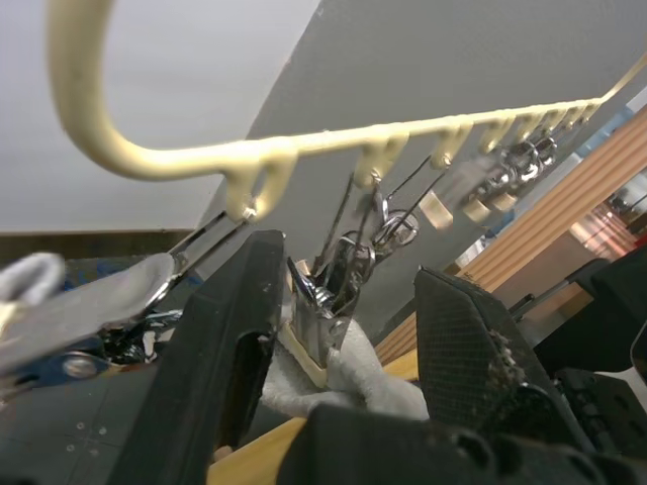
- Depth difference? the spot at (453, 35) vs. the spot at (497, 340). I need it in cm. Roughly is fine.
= 63
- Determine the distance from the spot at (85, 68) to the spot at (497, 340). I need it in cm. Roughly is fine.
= 9
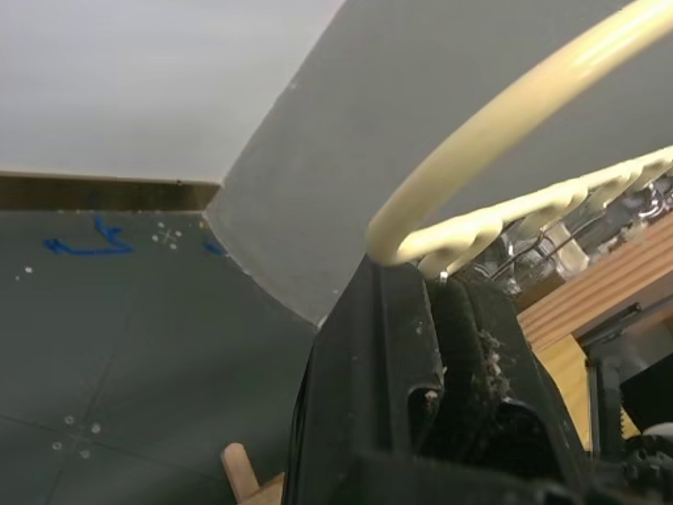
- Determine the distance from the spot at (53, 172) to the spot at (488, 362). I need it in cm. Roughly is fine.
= 90
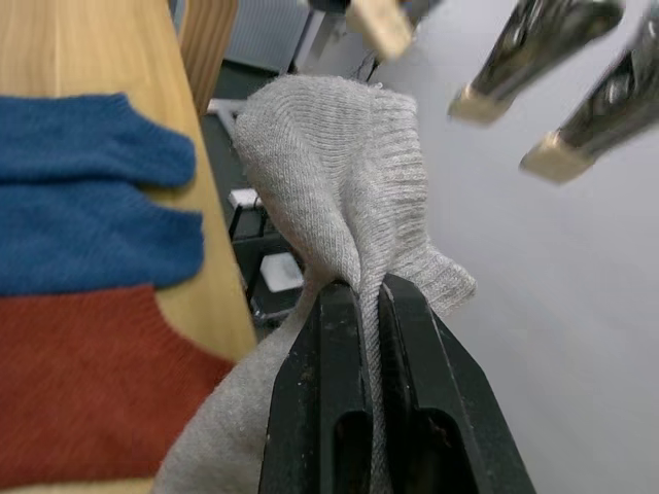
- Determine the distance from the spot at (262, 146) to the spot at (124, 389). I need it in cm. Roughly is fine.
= 15
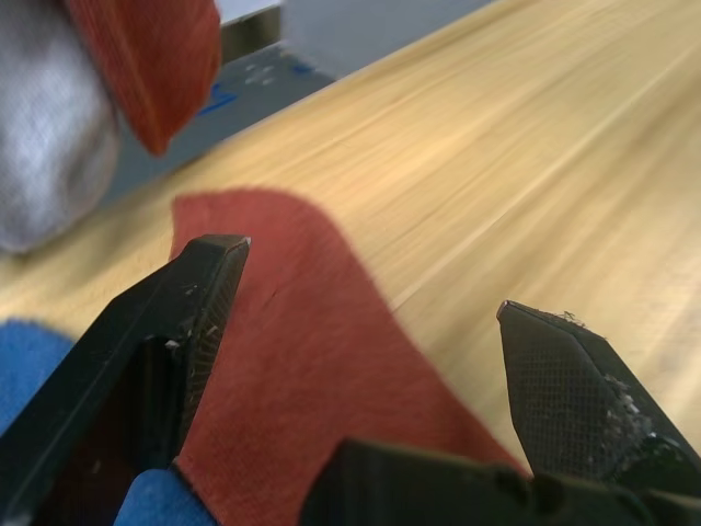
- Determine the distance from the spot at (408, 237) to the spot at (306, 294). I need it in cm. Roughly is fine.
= 5
